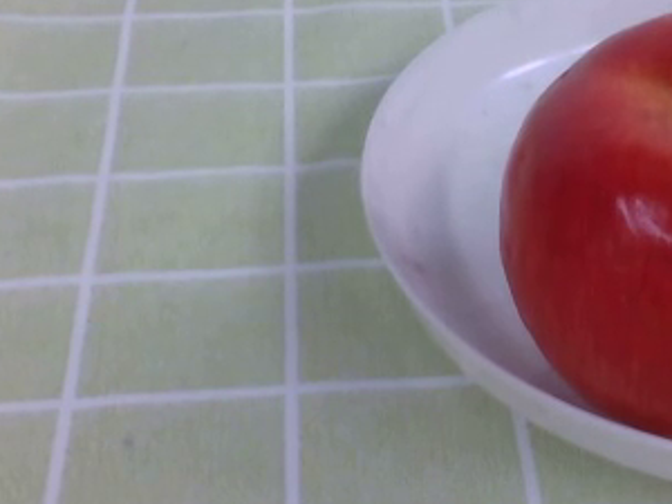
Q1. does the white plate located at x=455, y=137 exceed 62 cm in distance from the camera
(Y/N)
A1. N

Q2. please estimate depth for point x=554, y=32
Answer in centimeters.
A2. 38.1 cm

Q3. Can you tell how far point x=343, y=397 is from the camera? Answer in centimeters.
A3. 29.6 cm

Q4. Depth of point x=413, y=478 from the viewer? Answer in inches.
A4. 10.9 in

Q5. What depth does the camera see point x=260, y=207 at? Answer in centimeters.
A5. 34.9 cm

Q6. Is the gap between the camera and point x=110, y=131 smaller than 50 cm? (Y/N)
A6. Y

